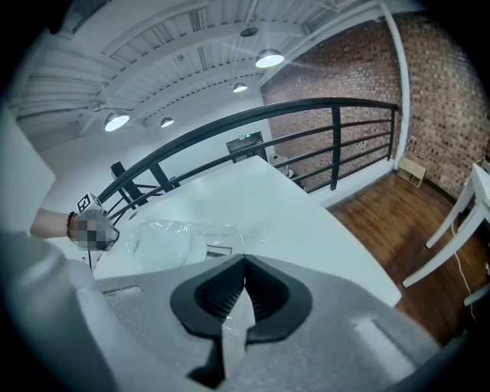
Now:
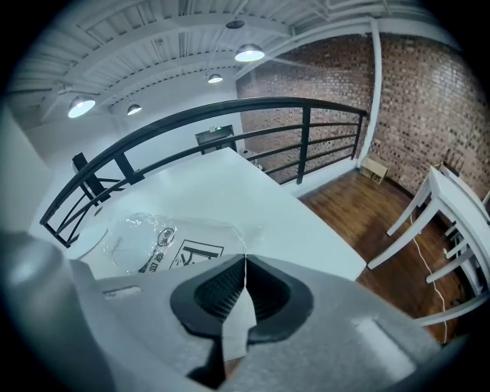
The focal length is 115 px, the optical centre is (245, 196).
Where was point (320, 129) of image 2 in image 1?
[352, 129]
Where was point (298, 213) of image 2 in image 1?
[333, 228]
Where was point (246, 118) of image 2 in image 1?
[274, 123]
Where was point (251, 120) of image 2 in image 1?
[279, 125]
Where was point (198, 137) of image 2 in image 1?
[229, 145]
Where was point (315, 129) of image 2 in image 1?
[346, 130]
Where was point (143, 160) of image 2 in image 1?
[178, 168]
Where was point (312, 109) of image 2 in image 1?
[341, 108]
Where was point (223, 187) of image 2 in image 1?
[252, 197]
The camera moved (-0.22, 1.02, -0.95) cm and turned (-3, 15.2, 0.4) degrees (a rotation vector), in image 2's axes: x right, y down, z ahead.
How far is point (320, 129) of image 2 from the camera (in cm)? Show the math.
In image 1: (352, 129)
Lens distortion: too large to triangulate
Depth ≈ 208.8 cm
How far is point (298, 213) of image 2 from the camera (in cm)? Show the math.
In image 1: (333, 228)
Lens distortion: too large to triangulate
Depth ≈ 18.3 cm
